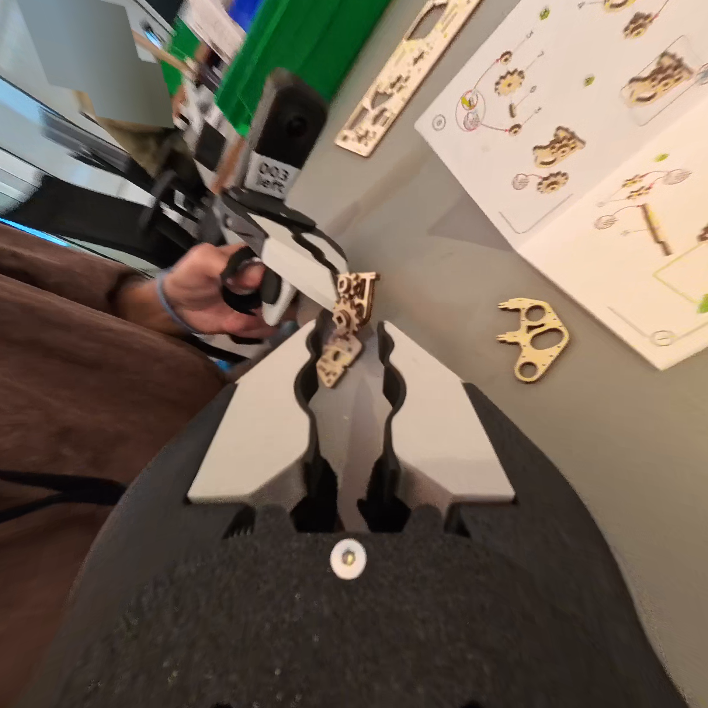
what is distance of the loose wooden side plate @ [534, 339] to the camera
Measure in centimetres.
15.1 centimetres

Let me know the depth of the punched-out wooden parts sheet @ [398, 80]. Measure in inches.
12.4 inches

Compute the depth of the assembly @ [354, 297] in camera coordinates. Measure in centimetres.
15.8 centimetres

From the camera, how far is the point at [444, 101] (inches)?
5.9 inches

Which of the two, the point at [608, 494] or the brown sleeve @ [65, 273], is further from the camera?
the brown sleeve @ [65, 273]

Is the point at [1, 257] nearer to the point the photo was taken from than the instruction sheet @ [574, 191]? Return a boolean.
false

